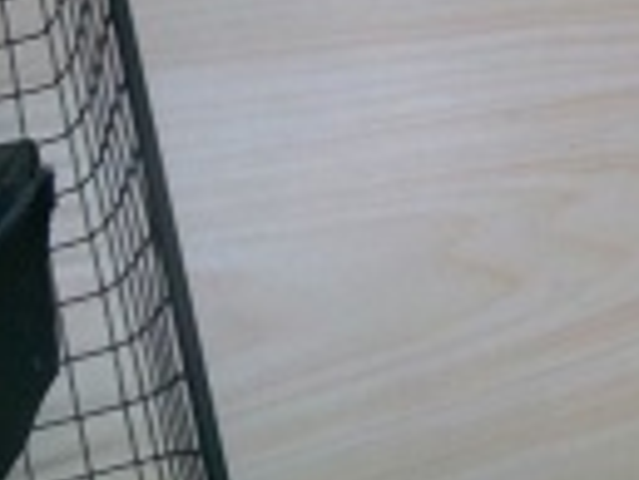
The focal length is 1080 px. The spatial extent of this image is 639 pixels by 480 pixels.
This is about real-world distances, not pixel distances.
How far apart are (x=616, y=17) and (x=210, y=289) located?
0.555 feet

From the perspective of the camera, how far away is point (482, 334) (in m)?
0.322

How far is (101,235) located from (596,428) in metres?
0.157

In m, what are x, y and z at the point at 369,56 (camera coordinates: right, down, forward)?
(0.016, -0.057, 0.330)

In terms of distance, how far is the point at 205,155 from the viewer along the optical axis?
1.015 ft

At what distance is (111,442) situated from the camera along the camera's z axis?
0.288m

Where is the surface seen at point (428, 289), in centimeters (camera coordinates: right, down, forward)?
(3.2, 1.4, 32.0)

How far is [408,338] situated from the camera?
315mm

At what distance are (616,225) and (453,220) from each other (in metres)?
0.057

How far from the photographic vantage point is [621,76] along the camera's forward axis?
13.98 inches

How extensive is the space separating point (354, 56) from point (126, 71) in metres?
0.158

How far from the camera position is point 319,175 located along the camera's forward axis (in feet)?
1.043

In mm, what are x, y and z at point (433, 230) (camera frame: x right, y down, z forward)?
(34, -3, 324)

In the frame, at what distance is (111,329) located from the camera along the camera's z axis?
29.3 centimetres

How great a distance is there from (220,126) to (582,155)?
11.8 centimetres

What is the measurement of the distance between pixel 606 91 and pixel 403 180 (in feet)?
0.267

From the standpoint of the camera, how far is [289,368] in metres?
0.304

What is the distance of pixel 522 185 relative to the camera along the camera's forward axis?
33.6 cm
